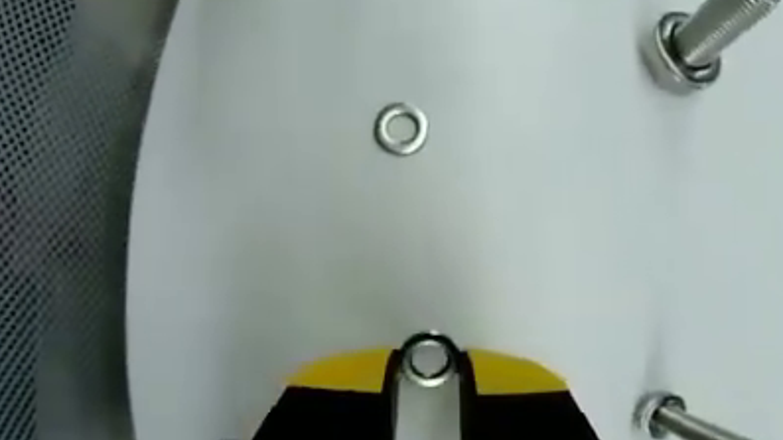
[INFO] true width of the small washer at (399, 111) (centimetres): 2
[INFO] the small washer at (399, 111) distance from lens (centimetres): 15
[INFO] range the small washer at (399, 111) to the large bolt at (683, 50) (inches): 5
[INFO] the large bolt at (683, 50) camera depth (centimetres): 14
